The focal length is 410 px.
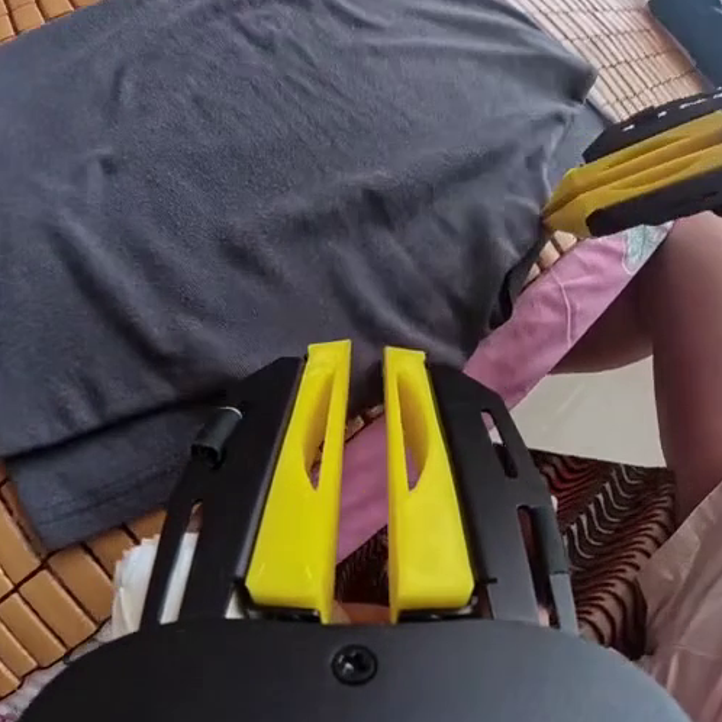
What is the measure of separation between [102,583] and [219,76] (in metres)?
0.30

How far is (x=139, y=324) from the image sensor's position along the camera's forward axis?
18.2cm

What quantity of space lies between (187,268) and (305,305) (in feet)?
0.21

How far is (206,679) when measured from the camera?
0.04m

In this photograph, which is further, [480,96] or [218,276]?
[480,96]

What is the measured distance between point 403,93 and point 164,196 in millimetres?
168

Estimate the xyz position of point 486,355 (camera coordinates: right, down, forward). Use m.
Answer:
(0.076, -0.003, 0.240)

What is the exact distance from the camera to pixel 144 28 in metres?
0.20

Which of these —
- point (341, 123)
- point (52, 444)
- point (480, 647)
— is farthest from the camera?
point (341, 123)

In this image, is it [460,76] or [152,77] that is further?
[460,76]

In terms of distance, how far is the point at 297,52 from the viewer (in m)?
0.22

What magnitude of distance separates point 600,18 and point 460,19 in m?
0.29

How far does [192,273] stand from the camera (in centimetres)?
19.2

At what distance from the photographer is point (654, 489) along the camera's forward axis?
302 mm

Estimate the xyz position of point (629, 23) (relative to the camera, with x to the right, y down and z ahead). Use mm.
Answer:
(383, -477, 379)

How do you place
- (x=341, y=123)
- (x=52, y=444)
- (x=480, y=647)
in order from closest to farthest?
1. (x=480, y=647)
2. (x=52, y=444)
3. (x=341, y=123)

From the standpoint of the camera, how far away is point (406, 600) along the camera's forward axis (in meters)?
0.06

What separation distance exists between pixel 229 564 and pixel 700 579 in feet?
1.10

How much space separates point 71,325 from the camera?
0.17 metres

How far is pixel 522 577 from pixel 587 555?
0.32 meters

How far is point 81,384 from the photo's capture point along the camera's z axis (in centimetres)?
17.2

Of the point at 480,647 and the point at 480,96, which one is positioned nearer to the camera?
the point at 480,647

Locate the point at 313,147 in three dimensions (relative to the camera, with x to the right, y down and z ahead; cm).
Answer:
(-2.8, -12.4, 21.7)
